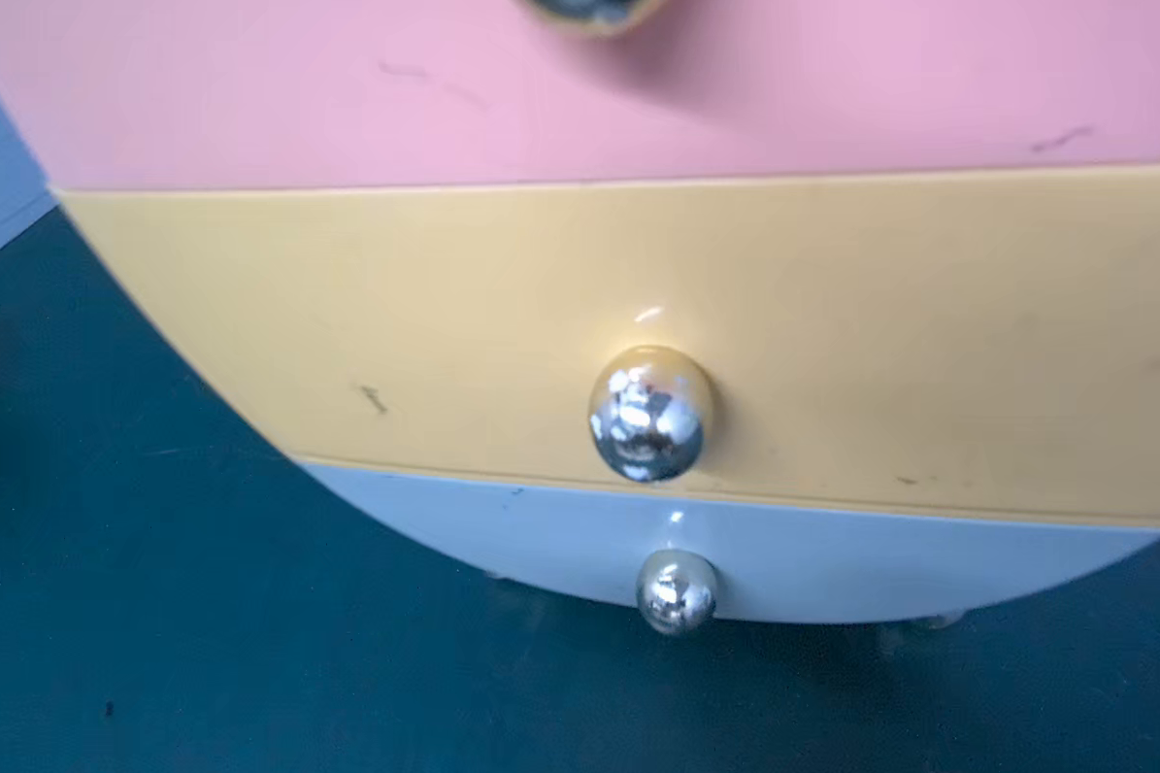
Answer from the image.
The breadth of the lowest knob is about 2 cm.
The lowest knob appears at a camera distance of 15 cm.
